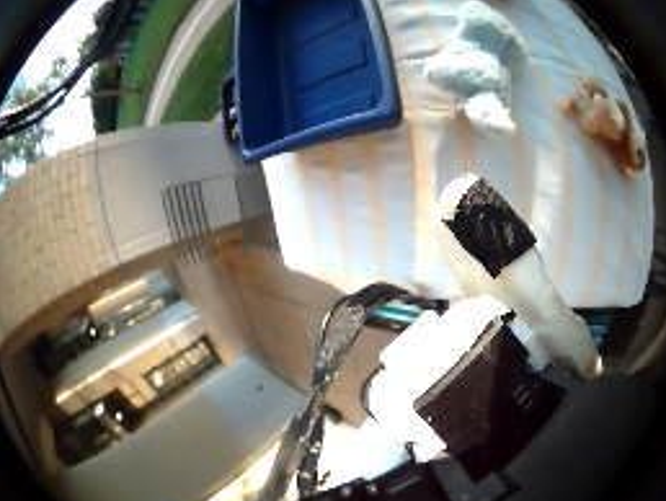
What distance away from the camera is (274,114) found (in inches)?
11.17

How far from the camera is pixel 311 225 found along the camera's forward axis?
0.357m

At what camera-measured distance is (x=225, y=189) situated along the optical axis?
1.261 meters

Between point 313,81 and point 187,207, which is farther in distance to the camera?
point 187,207

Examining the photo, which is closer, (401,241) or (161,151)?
(401,241)

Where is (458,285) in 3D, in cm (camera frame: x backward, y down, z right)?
(-24.0, 4.7, 17.4)

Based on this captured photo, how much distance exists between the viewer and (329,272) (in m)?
0.371

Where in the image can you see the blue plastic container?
(311,52)

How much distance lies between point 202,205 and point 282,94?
1.022m

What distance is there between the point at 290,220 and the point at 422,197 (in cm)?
24.9

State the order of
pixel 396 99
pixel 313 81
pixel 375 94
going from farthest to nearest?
pixel 313 81, pixel 375 94, pixel 396 99

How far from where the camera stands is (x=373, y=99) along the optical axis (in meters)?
0.217

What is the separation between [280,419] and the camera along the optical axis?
2.290 m

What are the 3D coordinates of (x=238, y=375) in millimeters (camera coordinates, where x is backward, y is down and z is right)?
(-3196, 2530, -1885)

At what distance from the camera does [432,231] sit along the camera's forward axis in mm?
241

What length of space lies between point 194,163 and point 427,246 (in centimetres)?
146.2

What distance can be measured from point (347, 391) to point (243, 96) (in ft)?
8.195

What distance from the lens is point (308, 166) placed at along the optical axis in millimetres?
318
